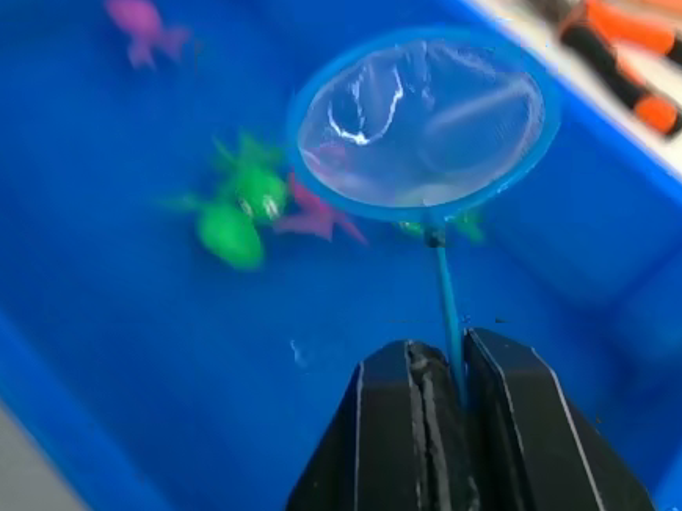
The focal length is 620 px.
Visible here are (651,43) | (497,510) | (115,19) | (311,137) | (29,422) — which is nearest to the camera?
(497,510)

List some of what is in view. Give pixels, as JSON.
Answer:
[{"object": "net", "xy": [425, 124]}]

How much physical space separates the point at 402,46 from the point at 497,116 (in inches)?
1.45

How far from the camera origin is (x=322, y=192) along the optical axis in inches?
6.55

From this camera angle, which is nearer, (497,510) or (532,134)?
(497,510)

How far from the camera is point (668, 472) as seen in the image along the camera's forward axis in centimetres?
14.2

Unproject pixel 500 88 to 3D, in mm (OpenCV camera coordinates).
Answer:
(45, -47, 175)

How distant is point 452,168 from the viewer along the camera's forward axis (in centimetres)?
17.0

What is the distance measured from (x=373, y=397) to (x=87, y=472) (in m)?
0.07

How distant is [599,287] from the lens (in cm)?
23.2

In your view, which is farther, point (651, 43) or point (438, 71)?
point (651, 43)

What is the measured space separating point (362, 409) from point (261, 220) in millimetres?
158

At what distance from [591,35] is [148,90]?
0.28m

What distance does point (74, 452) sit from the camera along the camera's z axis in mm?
119

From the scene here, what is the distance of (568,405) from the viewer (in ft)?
0.22

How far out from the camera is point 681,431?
0.16 m

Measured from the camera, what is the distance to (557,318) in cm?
23.5

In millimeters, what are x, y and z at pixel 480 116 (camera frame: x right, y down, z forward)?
(39, -39, 174)
